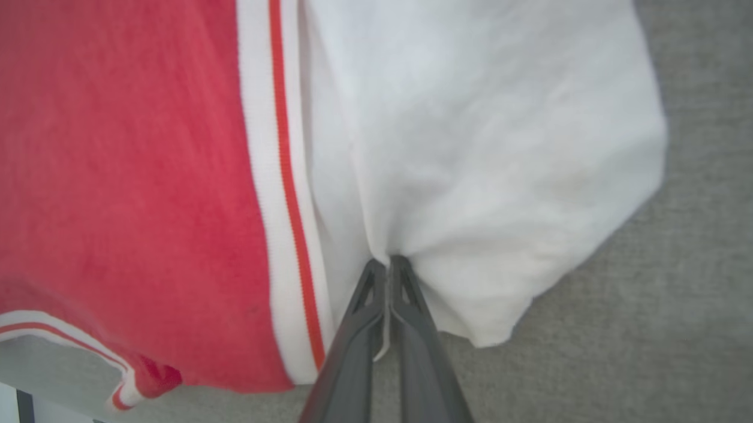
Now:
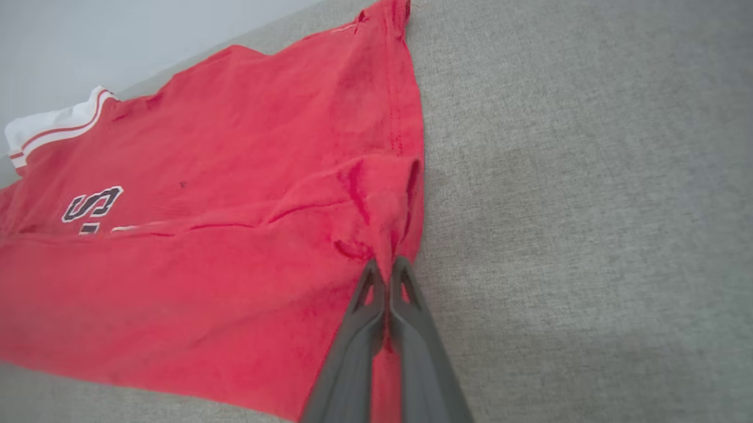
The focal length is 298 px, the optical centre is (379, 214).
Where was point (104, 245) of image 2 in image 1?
out of view
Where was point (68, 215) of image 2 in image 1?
out of view
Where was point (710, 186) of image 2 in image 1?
out of view
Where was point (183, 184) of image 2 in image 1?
out of view
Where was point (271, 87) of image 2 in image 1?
out of view
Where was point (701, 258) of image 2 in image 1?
out of view
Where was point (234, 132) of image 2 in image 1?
out of view
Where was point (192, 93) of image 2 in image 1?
out of view
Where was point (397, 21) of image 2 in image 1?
out of view
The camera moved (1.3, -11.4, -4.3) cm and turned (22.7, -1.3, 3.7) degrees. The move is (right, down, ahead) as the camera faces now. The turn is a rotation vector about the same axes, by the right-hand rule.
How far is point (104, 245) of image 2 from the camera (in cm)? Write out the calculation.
Same point in image 1: out of view, so can't triangulate
Estimated depth: about 18.8 cm
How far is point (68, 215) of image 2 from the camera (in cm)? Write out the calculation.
Same point in image 1: out of view, so can't triangulate
Estimated depth: about 22.0 cm
